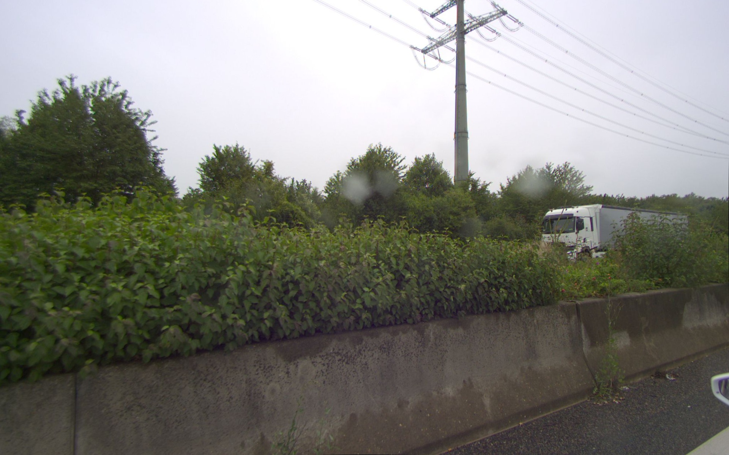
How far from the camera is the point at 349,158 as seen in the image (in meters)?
36.7

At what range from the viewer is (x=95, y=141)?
23.0 m

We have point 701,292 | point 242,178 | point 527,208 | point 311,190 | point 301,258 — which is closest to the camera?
point 301,258

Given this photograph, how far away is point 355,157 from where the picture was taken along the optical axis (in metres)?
35.8

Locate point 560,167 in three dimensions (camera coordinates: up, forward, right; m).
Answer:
(6.29, 38.68, 19.95)

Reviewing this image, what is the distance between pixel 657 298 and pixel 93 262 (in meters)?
5.68

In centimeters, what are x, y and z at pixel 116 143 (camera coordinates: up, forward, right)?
(506, 2276, -1529)

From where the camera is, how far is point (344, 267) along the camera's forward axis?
2.59m

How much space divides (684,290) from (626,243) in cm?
97

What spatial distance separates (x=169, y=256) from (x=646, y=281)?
5458 millimetres

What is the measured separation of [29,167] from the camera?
842 inches

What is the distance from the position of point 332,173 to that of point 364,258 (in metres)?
33.3

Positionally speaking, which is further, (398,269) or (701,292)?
(701,292)

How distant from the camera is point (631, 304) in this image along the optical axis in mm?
4290

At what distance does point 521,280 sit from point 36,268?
327 centimetres

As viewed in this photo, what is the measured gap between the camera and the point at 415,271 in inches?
117

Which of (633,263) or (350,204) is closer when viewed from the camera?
(633,263)

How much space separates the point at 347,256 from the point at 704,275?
20.2 ft

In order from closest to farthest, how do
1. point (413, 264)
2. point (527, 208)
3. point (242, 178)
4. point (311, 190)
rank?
1. point (413, 264)
2. point (242, 178)
3. point (311, 190)
4. point (527, 208)

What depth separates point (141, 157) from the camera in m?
24.4

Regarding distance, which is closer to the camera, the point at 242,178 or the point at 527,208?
the point at 242,178

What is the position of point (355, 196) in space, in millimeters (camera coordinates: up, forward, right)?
(2411, 28129, -873)

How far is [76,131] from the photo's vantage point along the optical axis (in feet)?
74.8
